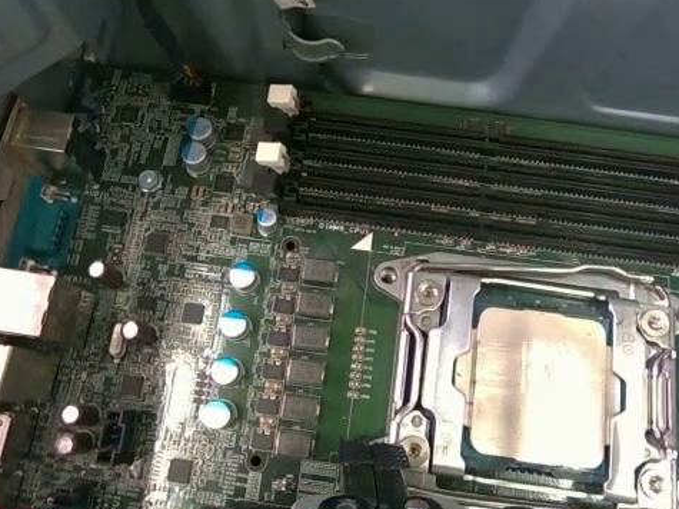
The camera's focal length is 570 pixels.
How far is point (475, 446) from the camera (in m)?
0.162
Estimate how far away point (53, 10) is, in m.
0.135
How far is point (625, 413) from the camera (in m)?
0.165
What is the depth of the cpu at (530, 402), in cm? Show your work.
Physical span ~ 4.4 cm
Edges: (526, 462), (537, 310)
Span in pixels = sqrt((537 - 526)**2 + (462 - 310)**2) = 152 px
Depth = focal length * physical span / span in pixels = 570 * 4.4 / 152 = 16.5 cm
